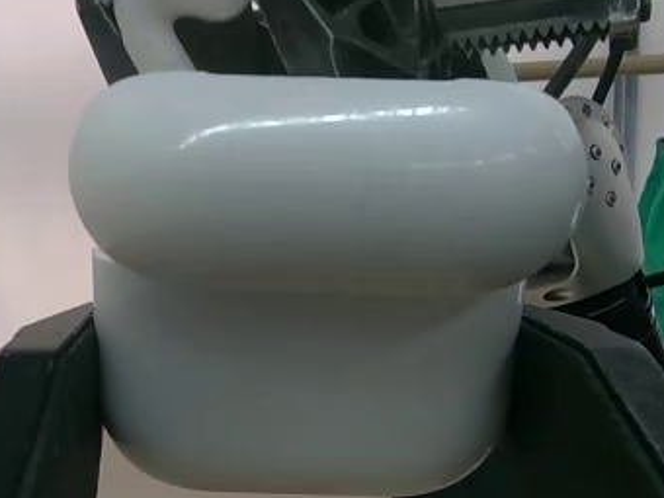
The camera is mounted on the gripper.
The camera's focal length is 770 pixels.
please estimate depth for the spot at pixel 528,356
9.2 centimetres
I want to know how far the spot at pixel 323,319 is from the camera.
8.4 centimetres
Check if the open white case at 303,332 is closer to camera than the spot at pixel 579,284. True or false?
True
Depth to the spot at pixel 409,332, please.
8.5 centimetres
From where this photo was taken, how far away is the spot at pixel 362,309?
8.4 centimetres
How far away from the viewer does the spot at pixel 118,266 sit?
8.0 centimetres
